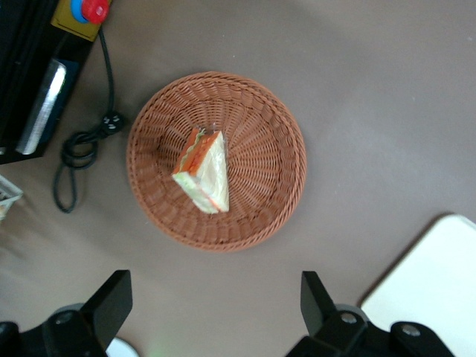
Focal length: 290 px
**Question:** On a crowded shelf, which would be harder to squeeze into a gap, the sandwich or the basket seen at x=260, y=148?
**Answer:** the basket

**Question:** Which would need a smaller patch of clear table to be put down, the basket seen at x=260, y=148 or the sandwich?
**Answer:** the sandwich

